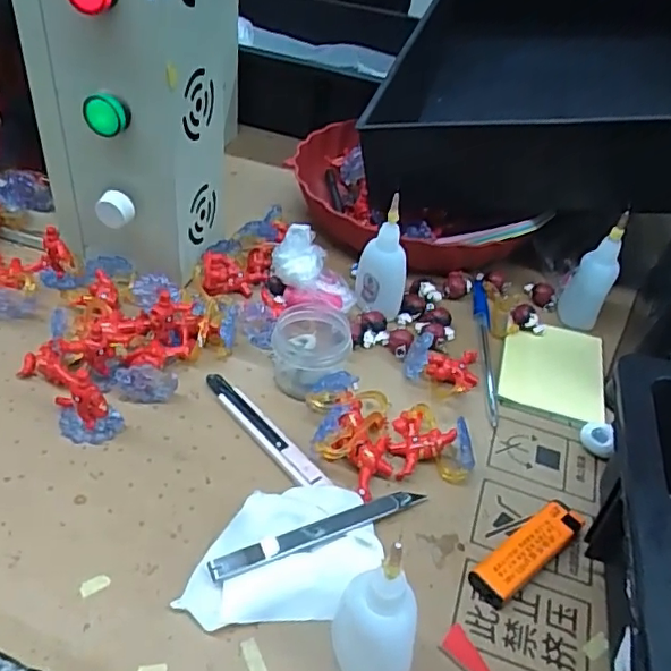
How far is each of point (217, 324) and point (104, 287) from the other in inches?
3.98

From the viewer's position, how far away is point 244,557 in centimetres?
33.8

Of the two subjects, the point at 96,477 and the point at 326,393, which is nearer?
the point at 96,477

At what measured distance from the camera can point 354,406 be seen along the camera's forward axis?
424 millimetres

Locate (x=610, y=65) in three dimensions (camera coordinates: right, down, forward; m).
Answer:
(0.354, -0.348, 0.823)

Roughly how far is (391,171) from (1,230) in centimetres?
34.5

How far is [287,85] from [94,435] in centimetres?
51.1

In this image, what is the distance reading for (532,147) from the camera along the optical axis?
1.715ft

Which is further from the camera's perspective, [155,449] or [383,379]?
[383,379]

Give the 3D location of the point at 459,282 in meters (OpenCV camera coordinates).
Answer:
(0.109, -0.046, 0.559)

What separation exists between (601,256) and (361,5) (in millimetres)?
713

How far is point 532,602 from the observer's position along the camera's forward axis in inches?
13.80

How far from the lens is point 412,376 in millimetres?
473

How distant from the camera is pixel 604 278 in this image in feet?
1.709

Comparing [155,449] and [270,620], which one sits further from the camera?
[155,449]

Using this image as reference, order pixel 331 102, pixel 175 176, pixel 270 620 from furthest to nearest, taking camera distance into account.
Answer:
1. pixel 331 102
2. pixel 175 176
3. pixel 270 620

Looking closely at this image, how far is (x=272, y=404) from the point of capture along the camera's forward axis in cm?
44.8

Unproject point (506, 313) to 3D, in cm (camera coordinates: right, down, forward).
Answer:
(14.8, -1.9, 55.2)

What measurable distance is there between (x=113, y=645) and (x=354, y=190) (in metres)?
0.455

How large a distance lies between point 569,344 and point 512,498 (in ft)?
0.573

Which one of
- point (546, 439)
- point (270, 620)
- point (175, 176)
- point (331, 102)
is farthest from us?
point (331, 102)

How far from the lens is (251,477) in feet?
1.276

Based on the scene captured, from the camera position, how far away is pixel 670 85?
0.771 m
